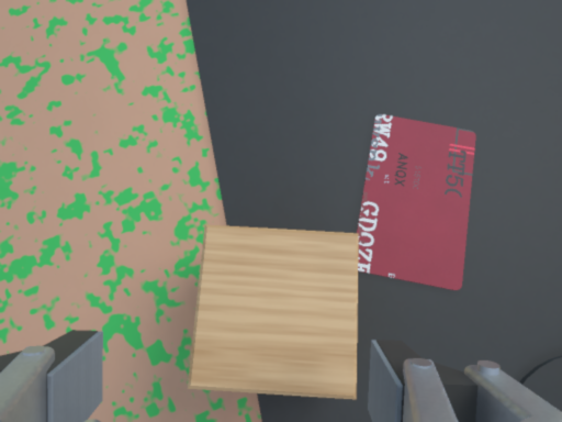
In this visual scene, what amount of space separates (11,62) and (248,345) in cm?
21.5

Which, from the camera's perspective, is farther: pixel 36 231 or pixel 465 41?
pixel 465 41

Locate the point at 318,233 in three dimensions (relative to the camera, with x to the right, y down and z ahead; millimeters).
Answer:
(14, 8, 167)

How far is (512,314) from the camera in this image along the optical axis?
0.215 meters

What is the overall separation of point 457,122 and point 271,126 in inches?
3.94

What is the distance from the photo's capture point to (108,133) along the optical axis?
9.51 inches

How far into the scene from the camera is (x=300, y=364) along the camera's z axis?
154 mm

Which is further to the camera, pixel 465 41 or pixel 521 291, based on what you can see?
pixel 465 41

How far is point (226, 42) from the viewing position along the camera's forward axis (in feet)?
0.836

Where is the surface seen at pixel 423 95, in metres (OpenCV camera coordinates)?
(0.078, -0.064, 0.246)

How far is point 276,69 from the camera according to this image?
250mm

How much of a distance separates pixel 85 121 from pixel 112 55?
0.042 metres

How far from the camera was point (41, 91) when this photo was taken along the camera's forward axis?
0.248 m

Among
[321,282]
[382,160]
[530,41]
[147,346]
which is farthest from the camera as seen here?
[530,41]

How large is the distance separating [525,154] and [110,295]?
0.224 m

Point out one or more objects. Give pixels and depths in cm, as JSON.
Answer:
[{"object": "card", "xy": [416, 202], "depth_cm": 22.9}, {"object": "block", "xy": [277, 312], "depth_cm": 15.9}]

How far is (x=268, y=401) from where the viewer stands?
205 mm

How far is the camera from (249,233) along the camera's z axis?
166 mm
